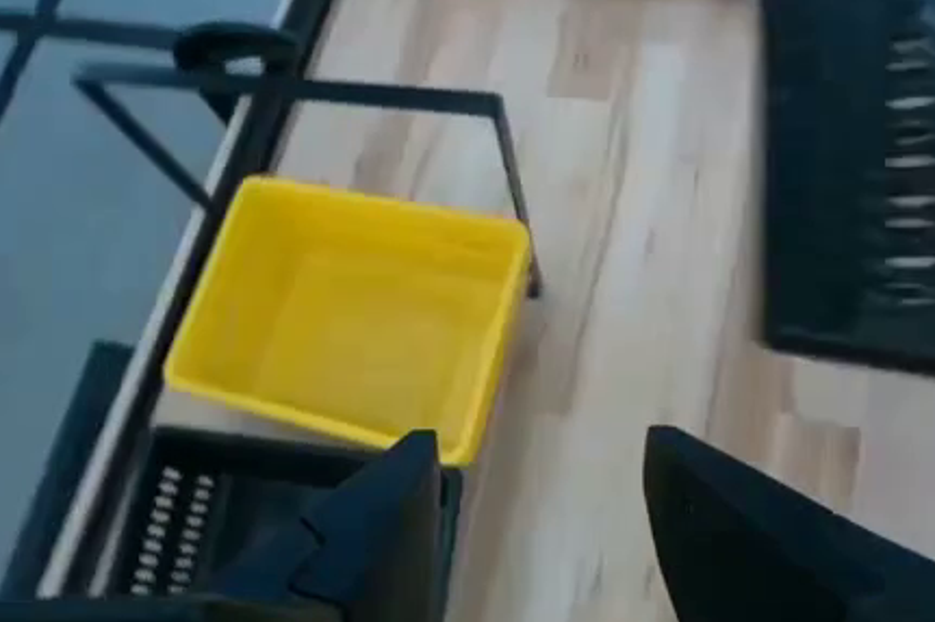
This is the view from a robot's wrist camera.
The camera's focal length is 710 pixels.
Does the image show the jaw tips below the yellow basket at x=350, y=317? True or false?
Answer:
true
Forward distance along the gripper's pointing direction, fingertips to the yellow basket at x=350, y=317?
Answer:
27.9 centimetres
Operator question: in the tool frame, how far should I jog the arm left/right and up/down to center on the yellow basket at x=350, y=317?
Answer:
8.1 centimetres left, 6.8 centimetres down
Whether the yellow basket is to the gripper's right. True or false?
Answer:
false
